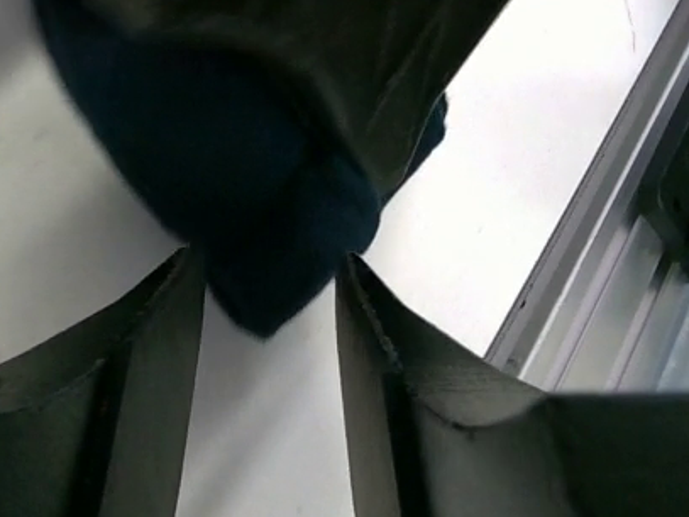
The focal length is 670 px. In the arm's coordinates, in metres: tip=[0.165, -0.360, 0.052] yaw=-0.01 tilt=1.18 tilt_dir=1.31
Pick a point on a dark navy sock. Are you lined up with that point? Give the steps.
Dark navy sock: at (246, 148)
Where the gripper would land if it went straight down: (197, 277)
Gap right in the image ≈ 0.006 m
Gap up in the image ≈ 0.033 m
Image right, in the arm's axes = (cos(yaw), sin(yaw)) = (cos(-0.01), sin(-0.01)) = (1.000, -0.010)
Image up, in the arm's axes = (-sin(yaw), cos(yaw)) = (0.010, 1.000)
Move = gap right × image right + gap up × image up = 0.006 × (1.000, -0.010) + 0.033 × (0.010, 1.000) = (0.006, 0.033) m
Goal = tip + move = (0.165, -0.360) + (0.006, 0.033) = (0.171, -0.327) m
Distance to move = √(0.006² + 0.033²) = 0.034 m
Lined up (within 0.02 m)? 0.034 ≥ 0.02, so no
